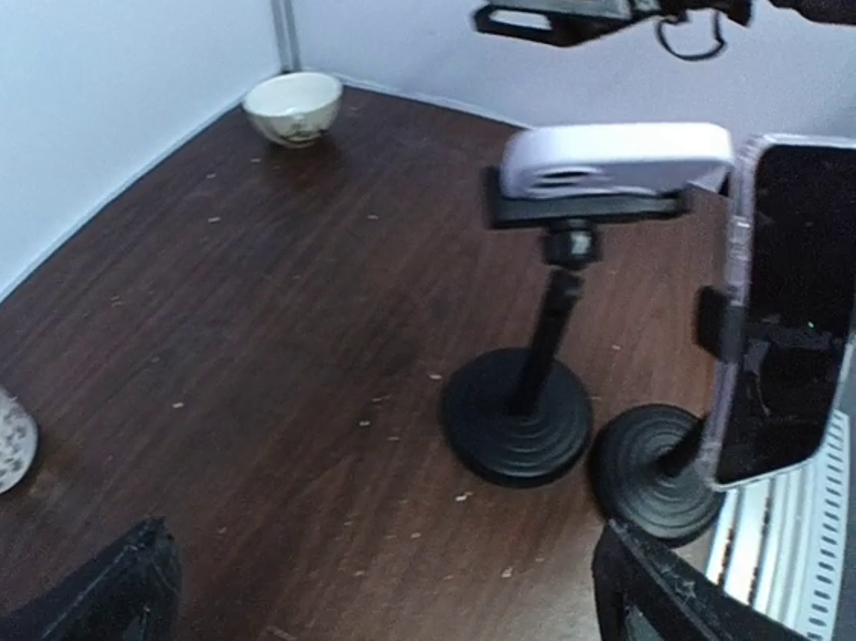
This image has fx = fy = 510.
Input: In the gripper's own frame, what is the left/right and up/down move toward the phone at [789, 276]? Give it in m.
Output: right: 0.153 and up: 0.029
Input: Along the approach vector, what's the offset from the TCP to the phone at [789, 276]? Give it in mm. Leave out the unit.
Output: 80
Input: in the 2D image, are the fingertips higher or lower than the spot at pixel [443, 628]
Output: higher
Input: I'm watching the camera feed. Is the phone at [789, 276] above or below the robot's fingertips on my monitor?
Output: above
